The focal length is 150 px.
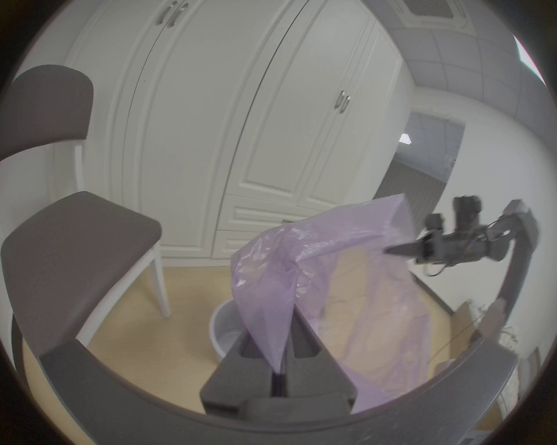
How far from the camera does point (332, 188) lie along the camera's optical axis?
0.886 meters

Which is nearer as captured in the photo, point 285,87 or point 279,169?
point 285,87

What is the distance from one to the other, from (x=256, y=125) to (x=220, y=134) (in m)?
0.140

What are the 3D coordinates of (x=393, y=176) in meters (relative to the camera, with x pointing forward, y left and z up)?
(5.627, -5.281, 2.148)

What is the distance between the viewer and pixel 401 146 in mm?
3865

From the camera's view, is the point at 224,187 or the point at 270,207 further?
the point at 270,207

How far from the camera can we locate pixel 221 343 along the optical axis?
45.3 centimetres

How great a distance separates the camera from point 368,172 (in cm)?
187.6

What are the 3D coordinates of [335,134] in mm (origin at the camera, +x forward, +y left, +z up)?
(678, -297, 457)

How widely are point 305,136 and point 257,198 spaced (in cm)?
36.1

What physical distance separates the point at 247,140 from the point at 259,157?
0.279 ft

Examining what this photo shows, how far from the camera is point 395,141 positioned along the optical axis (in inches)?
71.17

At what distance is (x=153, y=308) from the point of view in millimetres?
453

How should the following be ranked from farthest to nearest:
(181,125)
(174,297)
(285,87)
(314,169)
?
(314,169), (174,297), (285,87), (181,125)

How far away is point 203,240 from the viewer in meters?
0.670

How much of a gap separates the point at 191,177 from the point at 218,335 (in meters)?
0.579

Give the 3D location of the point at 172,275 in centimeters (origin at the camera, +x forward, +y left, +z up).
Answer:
(63.6, 53.0, -26.0)

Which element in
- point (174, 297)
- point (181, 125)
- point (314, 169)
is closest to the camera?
point (181, 125)

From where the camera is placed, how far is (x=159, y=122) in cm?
34.6

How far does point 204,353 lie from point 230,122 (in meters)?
0.841

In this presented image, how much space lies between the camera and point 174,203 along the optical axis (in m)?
0.518

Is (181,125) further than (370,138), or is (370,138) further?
(370,138)

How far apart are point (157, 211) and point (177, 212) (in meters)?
0.080
